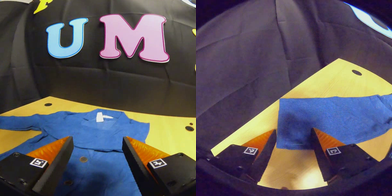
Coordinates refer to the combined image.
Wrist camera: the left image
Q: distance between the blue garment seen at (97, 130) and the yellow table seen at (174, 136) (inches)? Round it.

about 13 inches

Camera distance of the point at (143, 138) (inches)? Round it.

about 13 inches

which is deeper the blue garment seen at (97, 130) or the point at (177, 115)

the point at (177, 115)

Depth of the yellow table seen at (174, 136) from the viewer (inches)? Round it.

about 12 inches

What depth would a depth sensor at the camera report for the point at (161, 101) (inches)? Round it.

about 19 inches

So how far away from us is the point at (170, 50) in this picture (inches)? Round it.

about 14 inches

